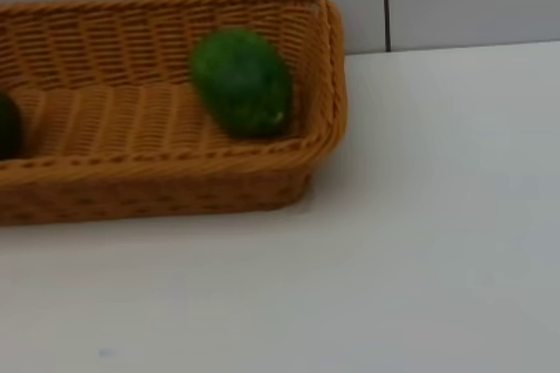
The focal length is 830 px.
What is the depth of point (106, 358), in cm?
46.6
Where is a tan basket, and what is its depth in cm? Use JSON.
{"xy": [147, 189], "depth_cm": 51.4}
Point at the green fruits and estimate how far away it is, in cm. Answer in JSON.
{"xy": [244, 80], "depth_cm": 55.9}
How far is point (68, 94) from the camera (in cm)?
62.8
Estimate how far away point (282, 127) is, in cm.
59.3
